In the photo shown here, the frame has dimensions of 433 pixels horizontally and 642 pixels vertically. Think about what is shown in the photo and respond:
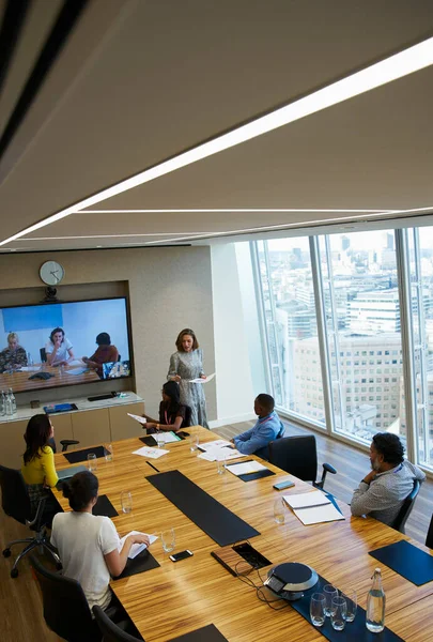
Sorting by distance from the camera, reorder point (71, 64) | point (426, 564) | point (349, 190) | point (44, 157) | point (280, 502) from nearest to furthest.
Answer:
point (71, 64) < point (44, 157) < point (349, 190) < point (426, 564) < point (280, 502)

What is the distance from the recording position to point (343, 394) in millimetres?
7914

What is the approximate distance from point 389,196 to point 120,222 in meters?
1.39

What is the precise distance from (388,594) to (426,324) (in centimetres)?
422

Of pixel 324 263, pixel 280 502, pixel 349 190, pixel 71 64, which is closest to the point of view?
pixel 71 64

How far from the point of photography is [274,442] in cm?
476

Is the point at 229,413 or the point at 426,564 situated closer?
the point at 426,564

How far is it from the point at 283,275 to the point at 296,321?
778 millimetres

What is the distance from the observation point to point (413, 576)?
2.89 m

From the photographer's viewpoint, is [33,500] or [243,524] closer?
[243,524]

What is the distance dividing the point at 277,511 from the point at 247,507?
34 centimetres

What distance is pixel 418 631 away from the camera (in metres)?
2.48

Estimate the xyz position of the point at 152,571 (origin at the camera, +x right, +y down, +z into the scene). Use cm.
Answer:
(-36, 140, 305)

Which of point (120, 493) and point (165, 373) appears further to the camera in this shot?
point (165, 373)

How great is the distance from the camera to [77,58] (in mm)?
545

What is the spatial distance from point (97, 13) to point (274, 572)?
287 centimetres

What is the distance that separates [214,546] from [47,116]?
119 inches

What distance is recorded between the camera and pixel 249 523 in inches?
140

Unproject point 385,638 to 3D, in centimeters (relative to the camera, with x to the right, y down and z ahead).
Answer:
(76, 142, 244)

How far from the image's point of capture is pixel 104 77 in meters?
0.61

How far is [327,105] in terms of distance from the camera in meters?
0.85

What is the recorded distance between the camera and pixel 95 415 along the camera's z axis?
23.2 ft

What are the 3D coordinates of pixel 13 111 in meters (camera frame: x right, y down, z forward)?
(-0.30, -0.30, 0.79)
